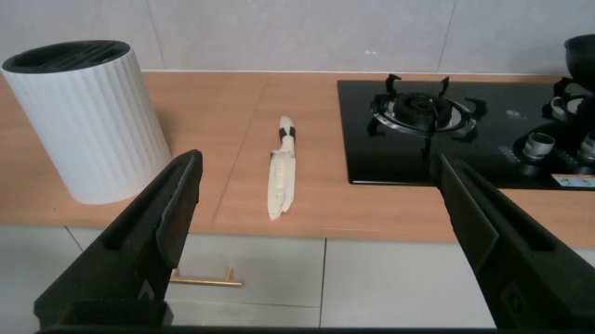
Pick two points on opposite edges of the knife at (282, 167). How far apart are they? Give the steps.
Physical size ≈ 4.1 cm
Edge pixels: (269, 167), (294, 168)
Size in pixels = √((294 - 269)² + (168 - 167)²) = 25 px
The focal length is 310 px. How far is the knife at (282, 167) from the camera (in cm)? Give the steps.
Distance from the camera = focal length × physical size / size in pixels = 310 × 4.1 / 25 = 50.8 cm
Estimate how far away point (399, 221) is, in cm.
42.3
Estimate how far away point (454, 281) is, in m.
0.48
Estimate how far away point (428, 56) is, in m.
0.82
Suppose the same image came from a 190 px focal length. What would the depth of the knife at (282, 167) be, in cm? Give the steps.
Distance from the camera = focal length × physical size / size in pixels = 190 × 4.1 / 25 = 31.2 cm
